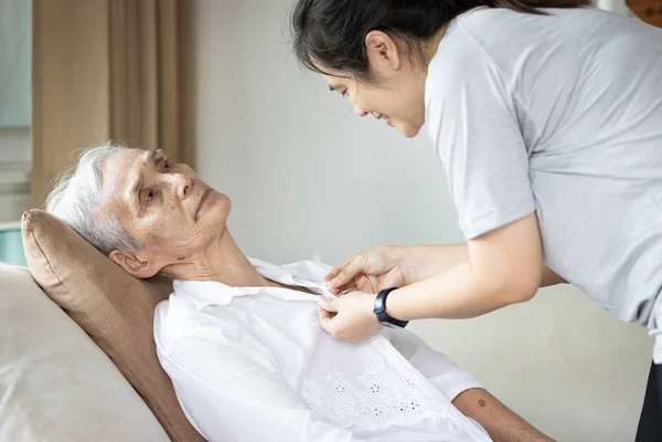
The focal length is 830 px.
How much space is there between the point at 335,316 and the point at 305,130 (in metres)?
1.76

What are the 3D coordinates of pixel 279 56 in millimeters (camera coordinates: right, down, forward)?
(-205, -656, 3305)

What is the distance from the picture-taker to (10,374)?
1407 millimetres

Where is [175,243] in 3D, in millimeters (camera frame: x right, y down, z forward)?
(-343, 50, 1827)

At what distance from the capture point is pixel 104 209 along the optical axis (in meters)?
1.79

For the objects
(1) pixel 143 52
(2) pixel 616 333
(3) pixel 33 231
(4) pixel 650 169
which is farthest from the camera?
(1) pixel 143 52

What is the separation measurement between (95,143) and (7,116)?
0.29 metres

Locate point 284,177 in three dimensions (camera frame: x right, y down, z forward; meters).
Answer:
(-0.19, -0.18, 3.35)

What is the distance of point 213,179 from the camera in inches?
134

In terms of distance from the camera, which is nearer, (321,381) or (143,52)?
(321,381)

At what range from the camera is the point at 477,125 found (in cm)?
114

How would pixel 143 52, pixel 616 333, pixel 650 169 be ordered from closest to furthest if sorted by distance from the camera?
pixel 650 169
pixel 616 333
pixel 143 52

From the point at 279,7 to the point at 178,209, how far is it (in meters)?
1.68

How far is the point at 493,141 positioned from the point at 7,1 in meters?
2.00

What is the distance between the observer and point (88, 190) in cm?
181

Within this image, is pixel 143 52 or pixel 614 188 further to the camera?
pixel 143 52

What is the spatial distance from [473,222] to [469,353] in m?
1.24

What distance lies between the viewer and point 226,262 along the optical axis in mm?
1896

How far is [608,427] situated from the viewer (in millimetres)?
2062

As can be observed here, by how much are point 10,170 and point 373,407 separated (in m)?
1.52

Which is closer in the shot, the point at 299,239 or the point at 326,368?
the point at 326,368

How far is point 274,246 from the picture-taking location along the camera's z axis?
3398 millimetres

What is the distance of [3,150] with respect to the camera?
8.52 feet
